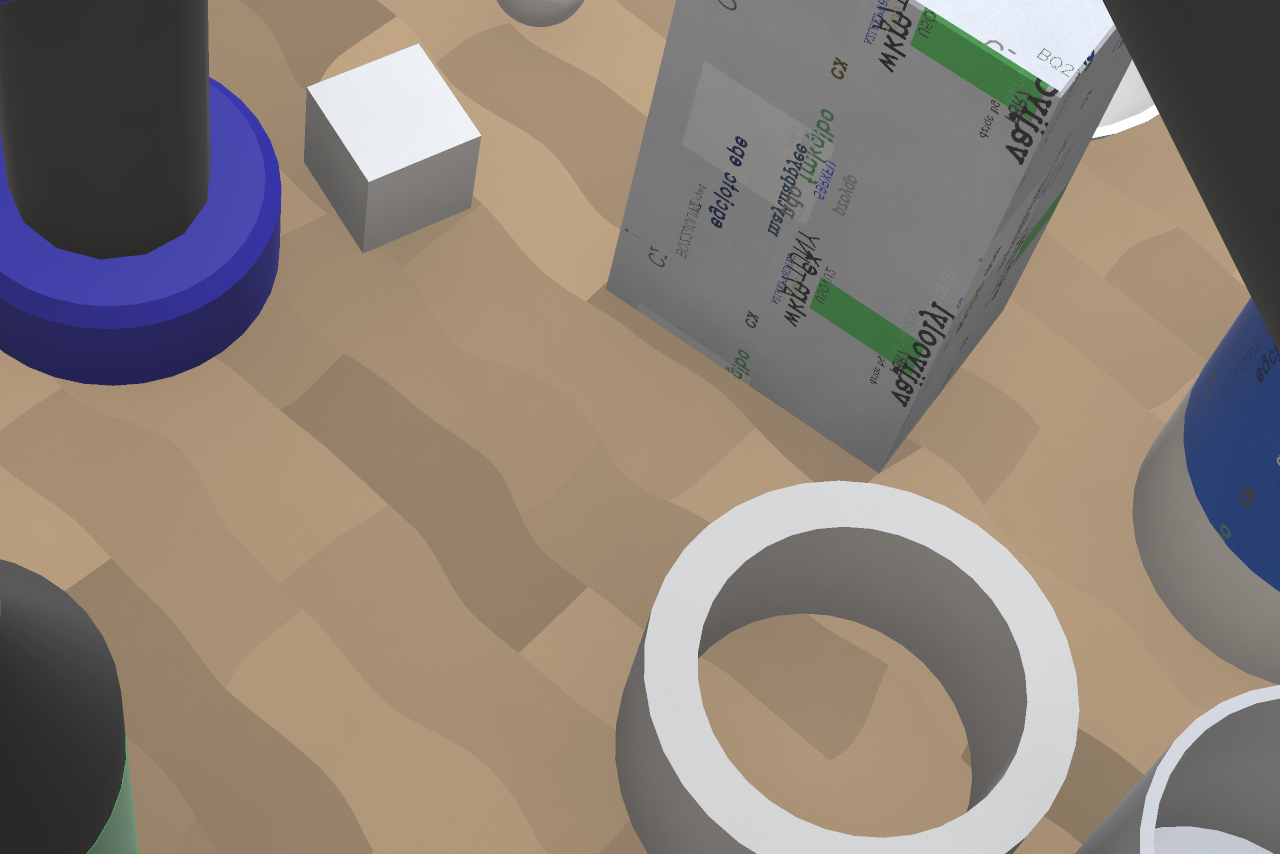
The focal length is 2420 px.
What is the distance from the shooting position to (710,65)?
0.550 metres

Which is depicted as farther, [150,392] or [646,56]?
[646,56]

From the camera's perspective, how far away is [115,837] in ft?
1.485

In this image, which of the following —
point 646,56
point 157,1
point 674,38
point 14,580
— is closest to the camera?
point 14,580

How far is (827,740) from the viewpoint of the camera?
23.25 inches

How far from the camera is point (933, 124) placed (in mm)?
519

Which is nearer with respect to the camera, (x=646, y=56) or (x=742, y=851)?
(x=742, y=851)

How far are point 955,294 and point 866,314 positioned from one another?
0.032 m

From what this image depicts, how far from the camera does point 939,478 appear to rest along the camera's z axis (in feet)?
2.072

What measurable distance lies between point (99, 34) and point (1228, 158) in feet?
1.343

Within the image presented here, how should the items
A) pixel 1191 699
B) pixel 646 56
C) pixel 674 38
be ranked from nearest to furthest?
pixel 674 38, pixel 1191 699, pixel 646 56

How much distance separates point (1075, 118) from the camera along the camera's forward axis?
53.5 centimetres

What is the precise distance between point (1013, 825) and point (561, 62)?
26.2 centimetres

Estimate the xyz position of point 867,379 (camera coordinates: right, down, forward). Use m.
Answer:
(0.056, -0.012, 0.602)

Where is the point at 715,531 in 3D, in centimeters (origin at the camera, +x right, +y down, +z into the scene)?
(1.7, 2.4, 56.0)

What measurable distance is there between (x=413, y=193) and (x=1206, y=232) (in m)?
0.226

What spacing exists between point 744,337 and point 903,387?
0.158ft

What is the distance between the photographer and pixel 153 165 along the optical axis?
561 mm

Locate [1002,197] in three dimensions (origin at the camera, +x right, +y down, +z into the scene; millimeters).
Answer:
(78, -49, 522)

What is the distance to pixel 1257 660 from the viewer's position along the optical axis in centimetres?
61.0

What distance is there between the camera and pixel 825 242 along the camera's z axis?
22.51 inches
